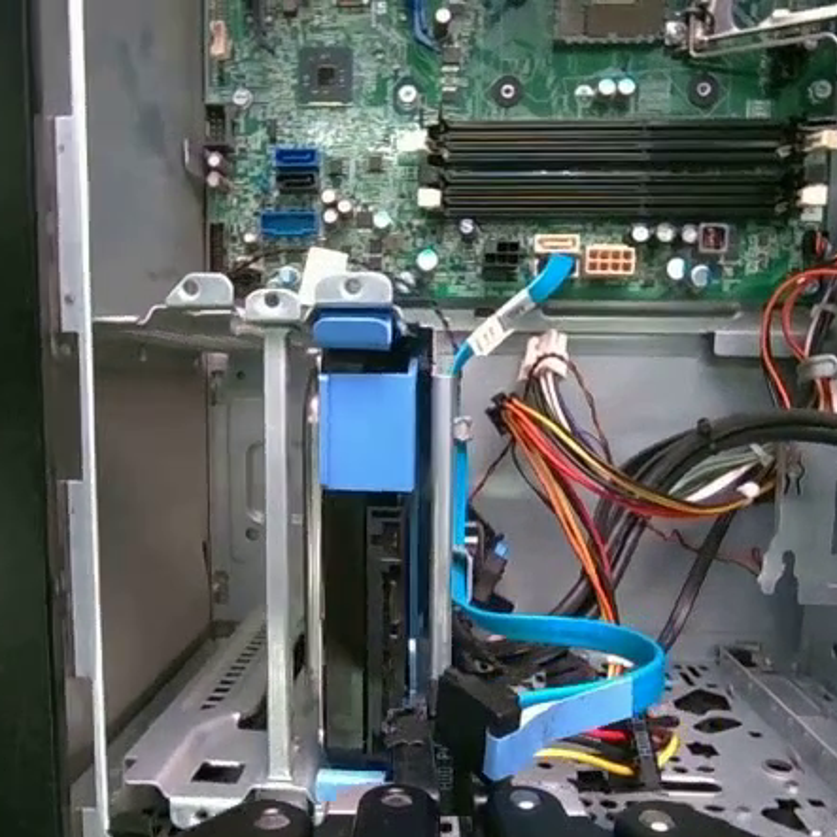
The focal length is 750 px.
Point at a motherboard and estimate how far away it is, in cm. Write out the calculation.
Location: (454, 142)
Edge pixels: (201, 153), (828, 153)
Size in the image = 828 − 201 = 627 px
Real size ≈ 24.3 cm
Distance = focal length × real size ÷ size in the image = 750 × 24.3 ÷ 627 = 29.1 cm
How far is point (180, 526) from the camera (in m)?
0.291
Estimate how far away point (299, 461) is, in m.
0.181
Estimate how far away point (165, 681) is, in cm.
26.3
